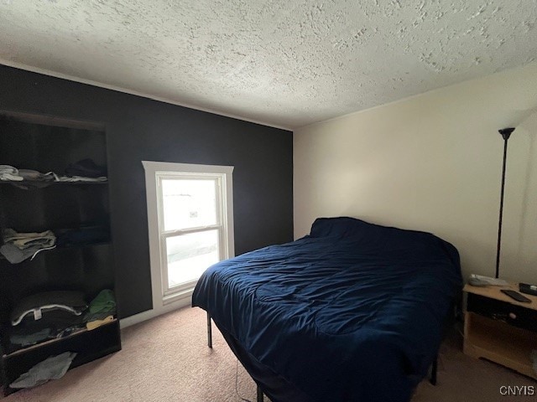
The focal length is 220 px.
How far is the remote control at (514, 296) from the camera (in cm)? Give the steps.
Opposite edges: (501, 289), (530, 302)
Real span parallel to the image plane ≈ 22.8 cm
Span in pixels = √((530 − 501)² + (302 − 289)²) = 32 px
Depth = focal length × real span ÷ span in pixels = 220 × 22.8 ÷ 32 = 156.8 cm
